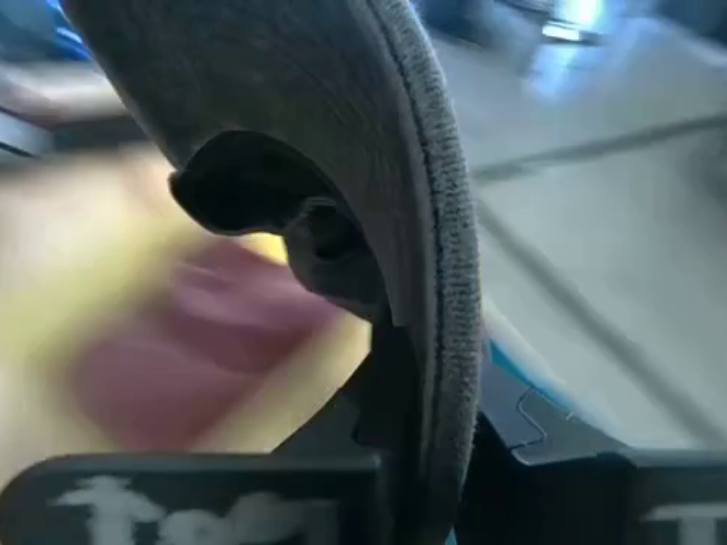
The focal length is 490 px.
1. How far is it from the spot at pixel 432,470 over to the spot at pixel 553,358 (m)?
~1.55 m
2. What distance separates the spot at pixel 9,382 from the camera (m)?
~0.36 m
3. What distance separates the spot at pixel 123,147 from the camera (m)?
~0.57 m
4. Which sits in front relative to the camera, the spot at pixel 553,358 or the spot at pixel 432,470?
the spot at pixel 432,470
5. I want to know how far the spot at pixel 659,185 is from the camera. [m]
~2.34 m
